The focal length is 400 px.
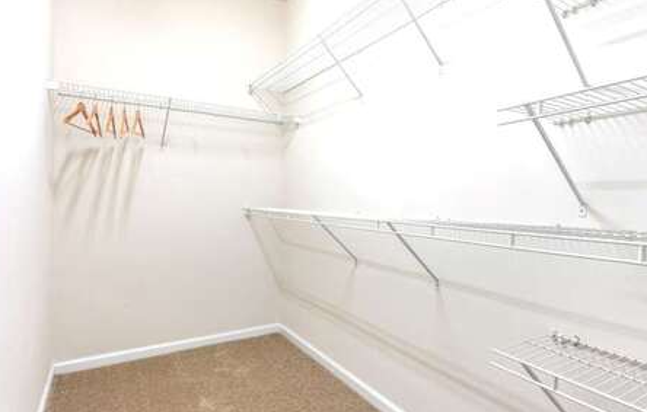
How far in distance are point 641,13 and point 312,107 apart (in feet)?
6.11

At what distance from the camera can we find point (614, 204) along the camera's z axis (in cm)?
108

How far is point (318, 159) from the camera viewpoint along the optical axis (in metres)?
2.59

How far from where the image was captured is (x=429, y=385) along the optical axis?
1749mm

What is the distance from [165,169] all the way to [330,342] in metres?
1.55

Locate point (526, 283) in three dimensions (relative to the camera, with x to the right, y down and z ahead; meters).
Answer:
(0.69, 0.26, 1.33)

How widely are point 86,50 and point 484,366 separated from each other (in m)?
2.71

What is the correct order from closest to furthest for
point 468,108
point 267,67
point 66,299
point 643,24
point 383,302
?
point 643,24 → point 468,108 → point 383,302 → point 66,299 → point 267,67

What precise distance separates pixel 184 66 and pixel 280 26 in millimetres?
809

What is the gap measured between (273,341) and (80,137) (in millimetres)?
1832

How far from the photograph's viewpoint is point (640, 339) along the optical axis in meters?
1.04

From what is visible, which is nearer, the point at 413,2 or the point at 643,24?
the point at 643,24

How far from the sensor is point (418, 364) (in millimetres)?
1801

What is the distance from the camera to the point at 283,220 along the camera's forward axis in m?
2.91

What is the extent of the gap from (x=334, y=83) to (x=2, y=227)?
1739 millimetres

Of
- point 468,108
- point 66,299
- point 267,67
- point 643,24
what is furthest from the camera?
point 267,67

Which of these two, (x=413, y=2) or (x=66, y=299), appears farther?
(x=66, y=299)

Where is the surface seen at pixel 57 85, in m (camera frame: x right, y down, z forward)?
(-1.36, -0.62, 2.12)

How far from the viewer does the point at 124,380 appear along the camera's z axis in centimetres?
237

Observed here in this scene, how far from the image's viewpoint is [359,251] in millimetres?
2182

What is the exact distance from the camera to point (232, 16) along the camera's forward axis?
9.44ft

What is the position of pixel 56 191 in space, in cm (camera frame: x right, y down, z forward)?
(-156, -8, 242)

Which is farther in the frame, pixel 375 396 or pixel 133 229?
pixel 133 229
